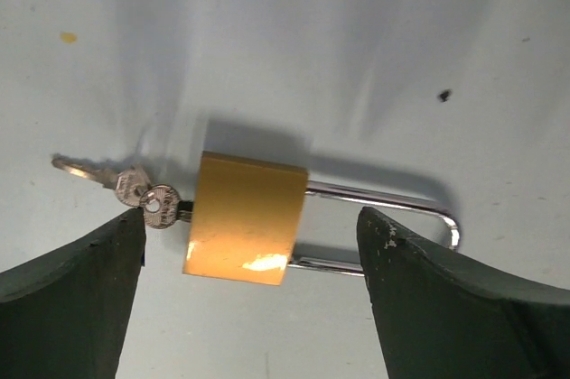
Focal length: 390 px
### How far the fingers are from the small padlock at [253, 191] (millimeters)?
16 mm

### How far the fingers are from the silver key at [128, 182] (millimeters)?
60 mm

